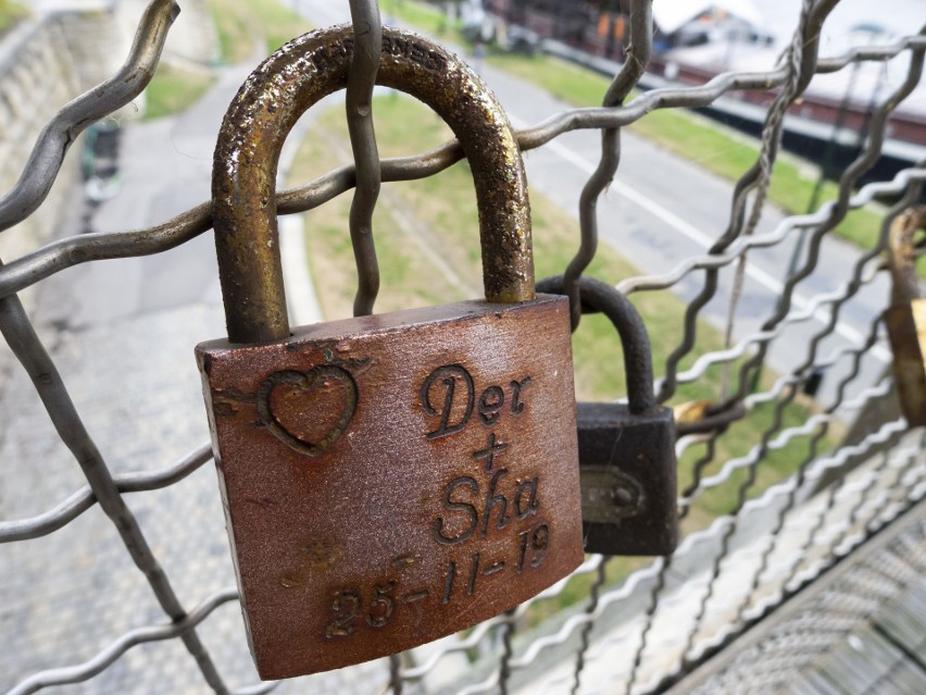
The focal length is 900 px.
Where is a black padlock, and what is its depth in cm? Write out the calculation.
Location: (626, 444)
Endpoints: (609, 285), (637, 553)
Size in pixels = √((637 - 609)² + (553 - 285)²) = 269 px
True size ≈ 4.9 cm
Depth = focal length × true size / size in pixels = 900 × 4.9 / 269 = 16.4 cm
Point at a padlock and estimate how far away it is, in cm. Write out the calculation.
Location: (387, 401)
Endpoints: (343, 26), (403, 646)
Size in pixels = √((403 - 343)² + (646 - 26)²) = 623 px
True size ≈ 8.7 cm
Depth = focal length × true size / size in pixels = 900 × 8.7 / 623 = 12.6 cm
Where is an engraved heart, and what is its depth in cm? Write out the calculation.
Location: (308, 407)
Endpoints: (260, 414), (357, 397)
Size in pixels = √((357 - 260)² + (414 - 397)²) = 98 px
True size ≈ 1.3 cm
Depth = focal length × true size / size in pixels = 900 × 1.3 / 98 = 11.9 cm
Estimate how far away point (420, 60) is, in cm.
11.8
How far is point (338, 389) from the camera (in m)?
0.12
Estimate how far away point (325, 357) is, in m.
0.12
